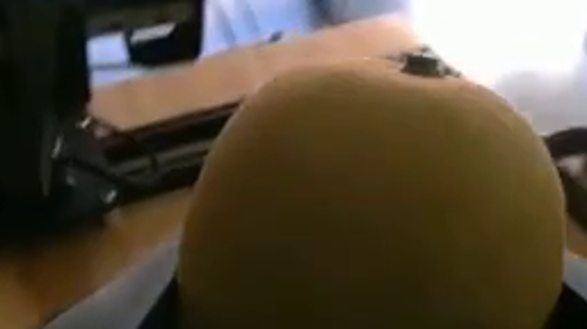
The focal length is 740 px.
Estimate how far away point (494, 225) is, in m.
0.081
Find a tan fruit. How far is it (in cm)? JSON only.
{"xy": [371, 289], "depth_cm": 7.9}
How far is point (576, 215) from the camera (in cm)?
54.6
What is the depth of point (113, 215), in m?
0.568
